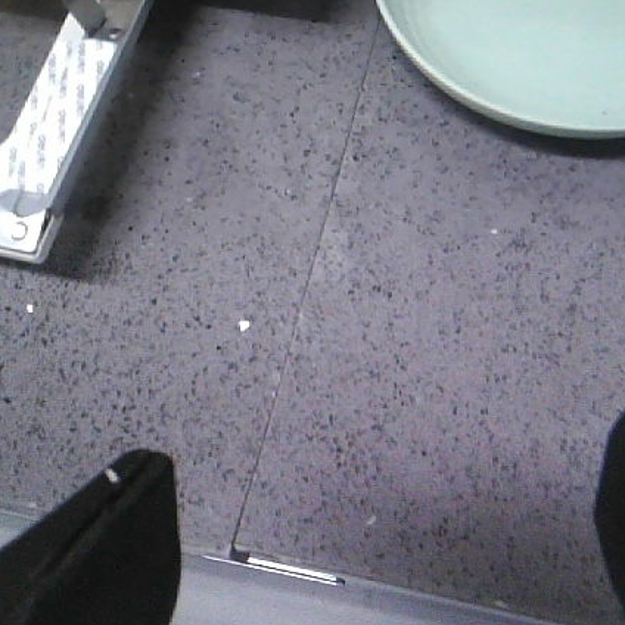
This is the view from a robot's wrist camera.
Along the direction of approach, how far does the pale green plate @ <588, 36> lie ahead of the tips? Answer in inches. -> ~11 inches.
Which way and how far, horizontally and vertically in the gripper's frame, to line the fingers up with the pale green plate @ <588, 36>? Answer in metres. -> Right by 0.10 metres, then up by 0.07 metres.
